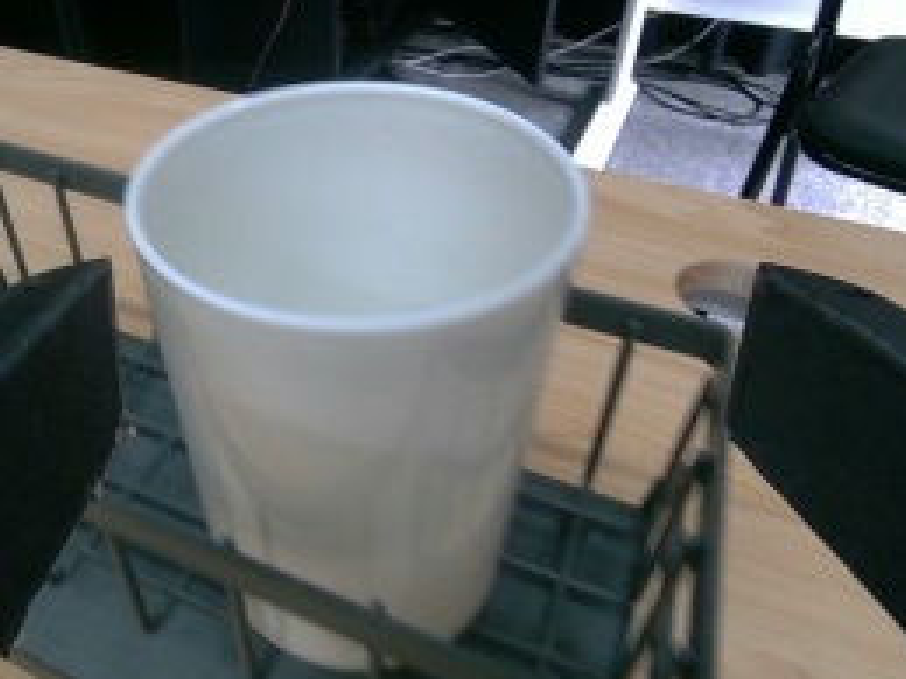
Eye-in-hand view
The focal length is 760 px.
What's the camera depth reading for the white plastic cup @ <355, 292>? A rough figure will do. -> ~17 centimeters
